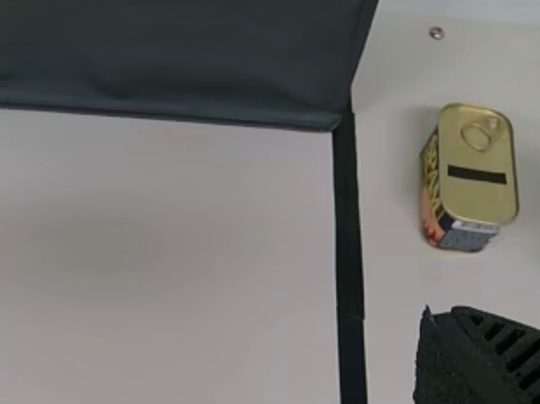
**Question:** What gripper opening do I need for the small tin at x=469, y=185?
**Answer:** 63 millimeters

